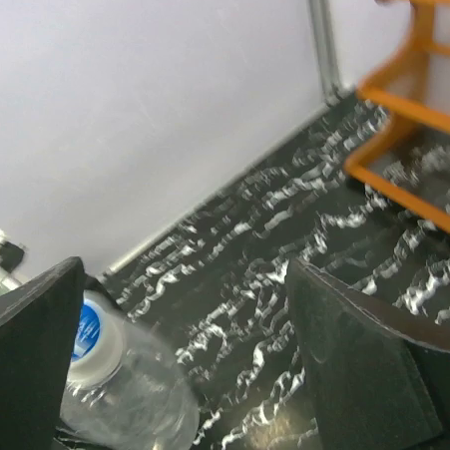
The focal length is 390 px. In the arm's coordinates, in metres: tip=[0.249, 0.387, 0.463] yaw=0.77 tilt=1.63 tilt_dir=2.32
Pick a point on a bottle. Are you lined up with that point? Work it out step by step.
Bottle: pixel (130, 359)
Where the gripper would land, going straight down: below the picture
Gap right in the picture ≈ -0.051 m
Gap up in the picture ≈ -0.006 m (measured in the arm's xy plane; from this camera angle, the point appears above the landing spot)
Picture right, in the arm's axes = (cos(yaw), sin(yaw)) = (cos(0.77), sin(0.77)) = (0.718, 0.696)
Picture up, in the arm's axes = (-sin(yaw), cos(yaw)) = (-0.696, 0.718)
Move = gap right × picture right + gap up × picture up = -0.051 × (0.718, 0.696) + (-0.006) × (-0.696, 0.718) = (-0.032, -0.040) m
Goal = tip + move = (0.249, 0.387) + (-0.032, -0.040) = (0.217, 0.347) m
Distance to move = √((-0.032)² + (-0.040)²) = 0.051 m
Lined up (within 0.02 m)? 0.051 ≥ 0.02, so no
